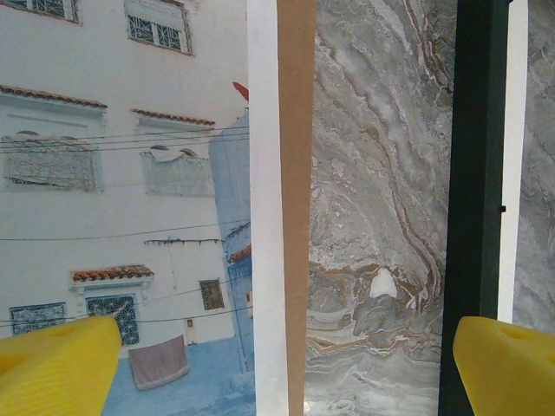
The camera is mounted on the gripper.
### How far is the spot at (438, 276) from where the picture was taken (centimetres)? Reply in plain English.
The distance between the camera and the spot at (438, 276) comes out to 22.2 centimetres.

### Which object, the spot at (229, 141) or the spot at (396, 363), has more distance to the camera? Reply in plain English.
Of the spot at (229, 141) and the spot at (396, 363), the more remote from the camera is the spot at (396, 363).

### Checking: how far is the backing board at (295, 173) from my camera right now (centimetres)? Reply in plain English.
The camera sees the backing board at (295, 173) at a depth of 17.4 centimetres.

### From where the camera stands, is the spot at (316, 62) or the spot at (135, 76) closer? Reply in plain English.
Depth-wise, of the spot at (316, 62) and the spot at (135, 76), the nearer is the spot at (135, 76).

